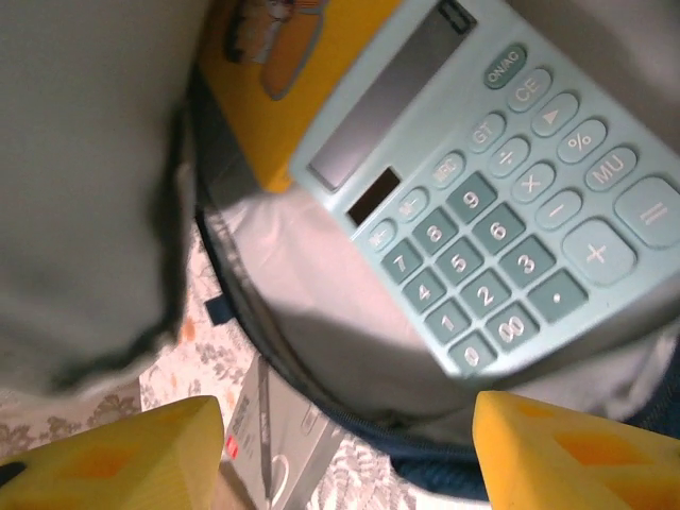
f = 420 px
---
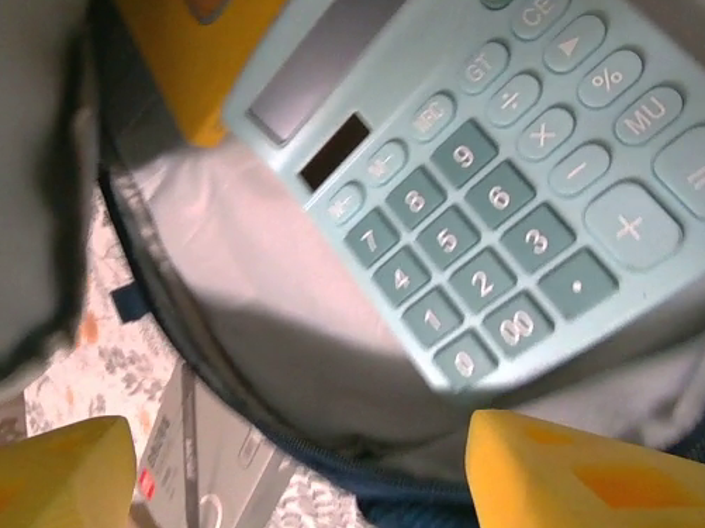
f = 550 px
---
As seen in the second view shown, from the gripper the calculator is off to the right.
